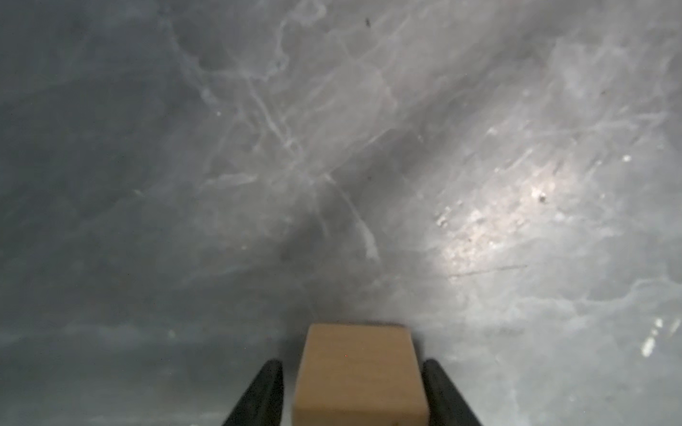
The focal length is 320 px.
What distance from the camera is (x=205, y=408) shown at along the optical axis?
10.8cm

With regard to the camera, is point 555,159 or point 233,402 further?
point 233,402

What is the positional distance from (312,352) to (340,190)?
1.57 inches

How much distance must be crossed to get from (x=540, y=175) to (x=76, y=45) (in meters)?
0.123

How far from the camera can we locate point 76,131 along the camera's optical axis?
0.088m

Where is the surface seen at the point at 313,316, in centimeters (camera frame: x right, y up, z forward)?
(-0.8, -2.9, 9.7)

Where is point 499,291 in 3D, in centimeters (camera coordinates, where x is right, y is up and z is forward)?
(4.6, -2.1, 9.2)

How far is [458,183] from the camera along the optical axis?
0.085 metres

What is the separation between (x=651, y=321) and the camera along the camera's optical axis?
0.092m

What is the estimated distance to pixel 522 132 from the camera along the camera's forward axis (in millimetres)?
80

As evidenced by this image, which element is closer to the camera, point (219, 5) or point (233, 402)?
point (219, 5)

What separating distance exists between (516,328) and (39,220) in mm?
140

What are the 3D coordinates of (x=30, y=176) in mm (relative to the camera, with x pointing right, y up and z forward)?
(-85, 10, 92)

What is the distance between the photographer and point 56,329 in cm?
10.4

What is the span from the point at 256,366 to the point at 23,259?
0.240 ft

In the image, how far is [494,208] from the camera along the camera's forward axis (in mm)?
86

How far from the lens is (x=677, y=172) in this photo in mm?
80

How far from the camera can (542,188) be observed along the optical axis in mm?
84

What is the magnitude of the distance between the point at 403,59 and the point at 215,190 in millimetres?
59

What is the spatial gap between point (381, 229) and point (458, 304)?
0.102 ft

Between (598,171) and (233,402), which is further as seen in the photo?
(233,402)
